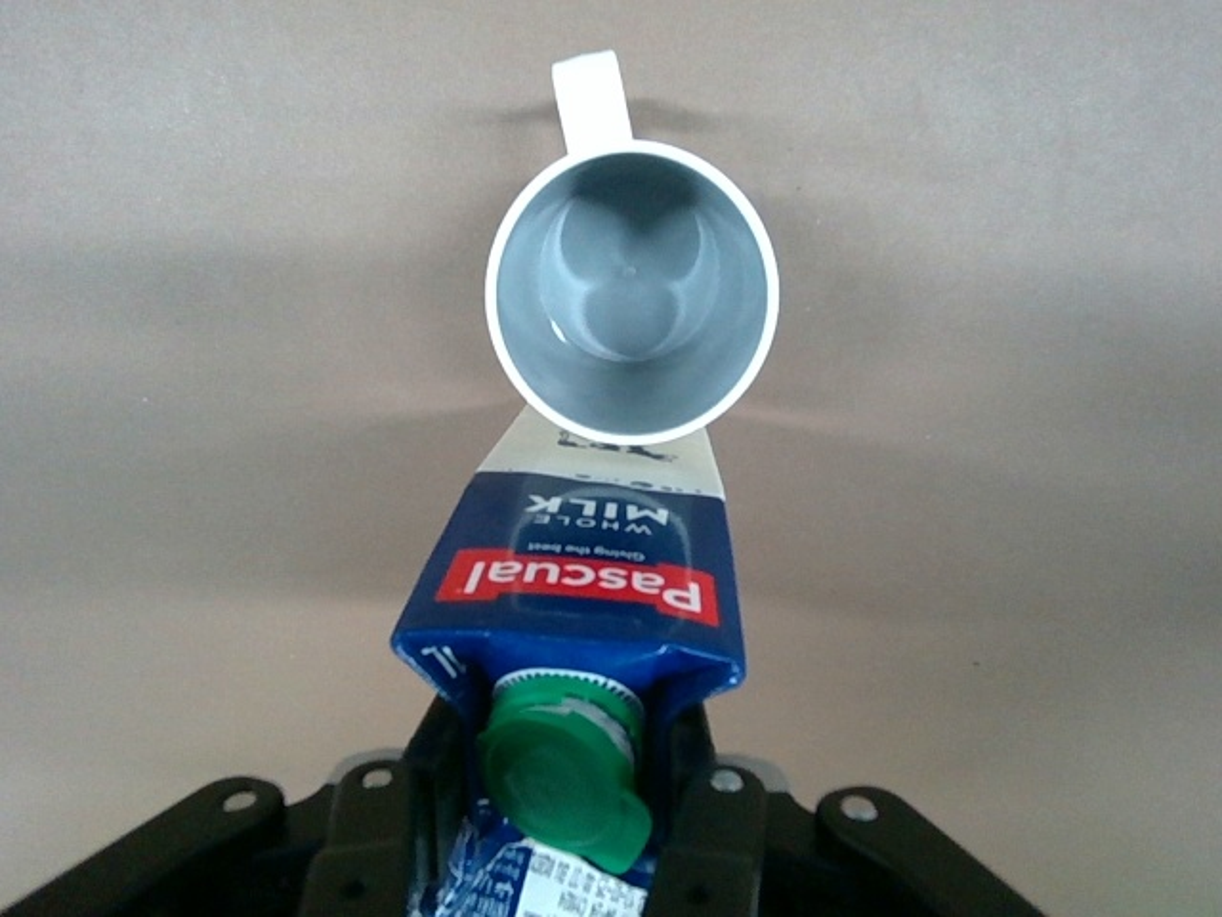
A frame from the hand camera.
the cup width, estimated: 3.1 inches
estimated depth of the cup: 11.6 inches
